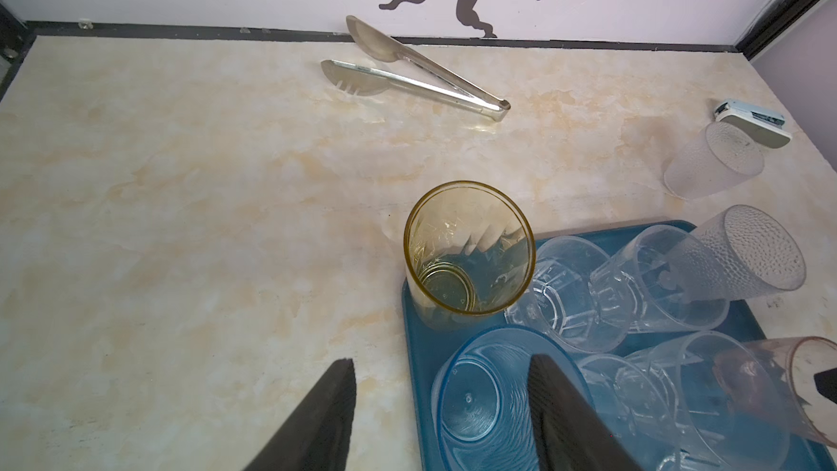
How far should the end effector advance along its axis to be level with the teal-blue tray at pixel column 413, row 352?
a) 0.03 m
b) 0.05 m
c) 0.14 m
d) 0.08 m
-> c)
I need to center on the teal-blue tray at pixel column 413, row 352. Shift left or right?
a) left
b) right
-> a)
